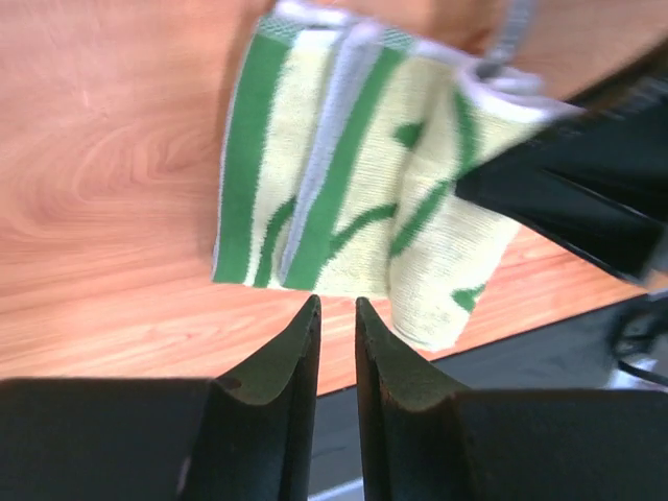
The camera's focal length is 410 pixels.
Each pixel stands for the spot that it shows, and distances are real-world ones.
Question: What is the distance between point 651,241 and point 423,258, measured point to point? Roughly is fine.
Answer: Roughly 0.08m.

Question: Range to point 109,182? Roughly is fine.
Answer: Roughly 0.17m.

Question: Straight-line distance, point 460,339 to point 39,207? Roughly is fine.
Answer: Roughly 0.25m.

